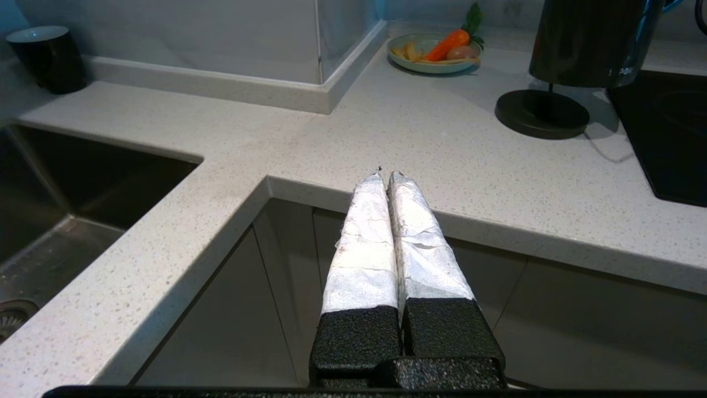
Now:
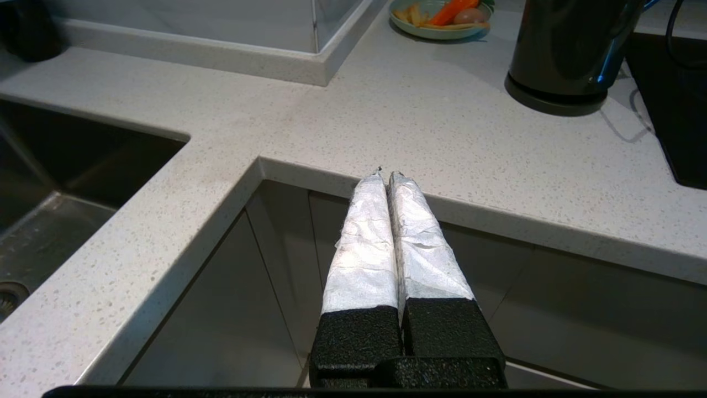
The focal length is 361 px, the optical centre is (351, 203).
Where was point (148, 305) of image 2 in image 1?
[163, 307]
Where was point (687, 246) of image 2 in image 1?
[667, 253]
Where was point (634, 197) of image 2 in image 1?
[616, 209]
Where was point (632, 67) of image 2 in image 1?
[611, 96]
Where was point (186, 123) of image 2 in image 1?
[200, 146]
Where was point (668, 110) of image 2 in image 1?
[646, 134]
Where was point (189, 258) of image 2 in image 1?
[201, 266]
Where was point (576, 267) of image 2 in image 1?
[568, 279]
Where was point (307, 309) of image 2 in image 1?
[309, 332]
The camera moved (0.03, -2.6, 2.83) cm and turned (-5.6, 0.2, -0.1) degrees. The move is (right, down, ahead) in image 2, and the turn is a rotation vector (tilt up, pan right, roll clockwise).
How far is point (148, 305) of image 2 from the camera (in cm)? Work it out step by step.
Same point in image 1: (163, 307)
Lens distortion: small
With the camera's turn undone = (163, 307) rotated by (5.6, -0.2, 0.1) degrees = (166, 270)
Disparity in y = 270 - 305 = -35 px
Pixels from centre = 270 - 203 = 67 px
Depth = (focal length * move down - pixels from centre * move ahead) / disparity = (361 * (-2.6) - 67 * 2.83) / (-35) = (-938.6 - 189.61) / (-35) = -1128.21 / (-35) = 32.2 cm
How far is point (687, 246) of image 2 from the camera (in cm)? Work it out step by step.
Same point in image 1: (667, 253)
Lens distortion: small
With the camera's turn undone = (667, 253) rotated by (5.6, -0.2, 0.1) degrees = (662, 218)
Disparity in y = 218 - 246 = -28 px
Pixels from centre = 218 - 203 = 15 px
Depth = (focal length * move down - pixels from centre * move ahead) / disparity = (361 * (-2.6) - 15 * 2.83) / (-28) = (-938.6 - 42.45) / (-28) = -981.05 / (-28) = 35.0 cm
